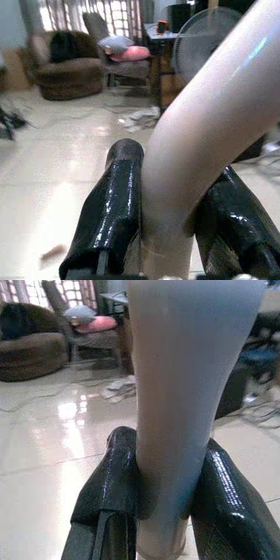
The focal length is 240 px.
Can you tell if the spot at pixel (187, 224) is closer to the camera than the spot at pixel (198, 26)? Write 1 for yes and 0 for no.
1
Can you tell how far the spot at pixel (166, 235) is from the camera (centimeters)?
7.2cm
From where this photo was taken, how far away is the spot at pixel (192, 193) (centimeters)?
6.3cm
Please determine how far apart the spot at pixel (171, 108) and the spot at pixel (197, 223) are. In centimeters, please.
3.6cm
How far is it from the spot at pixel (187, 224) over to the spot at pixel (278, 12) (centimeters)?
7.6cm
